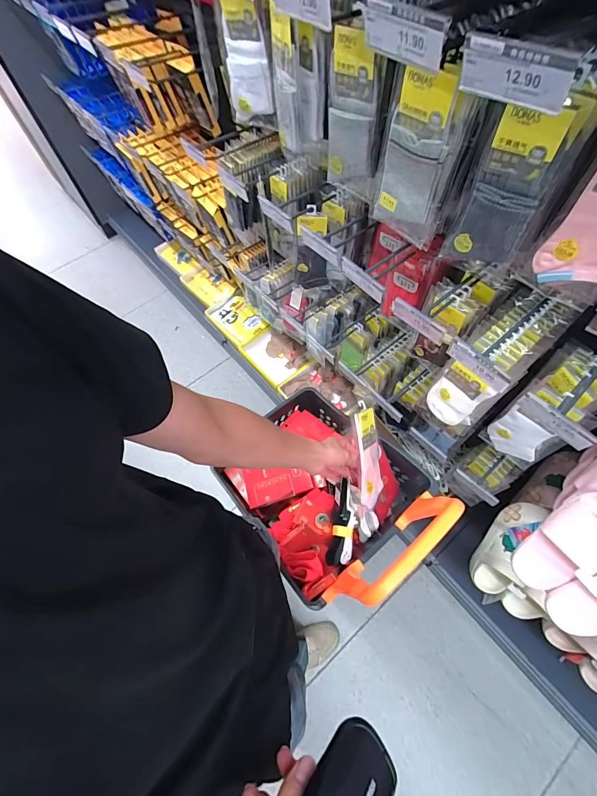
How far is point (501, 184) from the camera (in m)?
0.464
